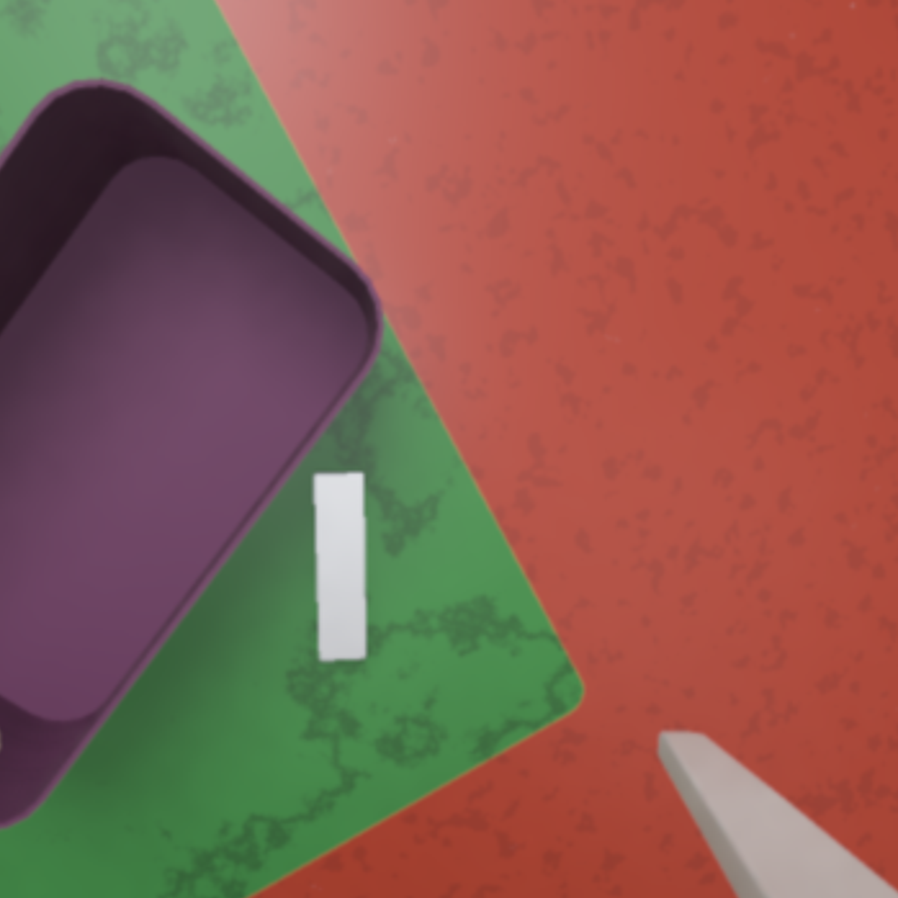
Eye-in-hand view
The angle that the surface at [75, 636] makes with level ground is 0 deg.
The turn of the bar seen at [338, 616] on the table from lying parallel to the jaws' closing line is 89 deg.
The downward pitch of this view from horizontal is 79 deg.
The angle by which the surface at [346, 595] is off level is 0 deg.
